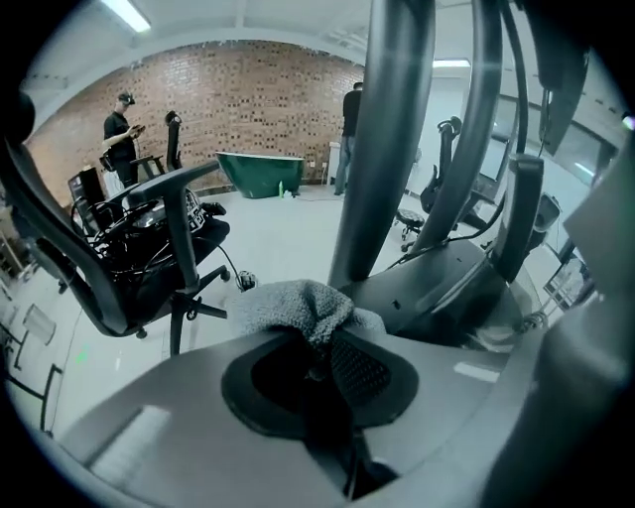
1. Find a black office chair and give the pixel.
column 181, row 238
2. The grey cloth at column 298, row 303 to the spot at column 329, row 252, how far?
1.14 m
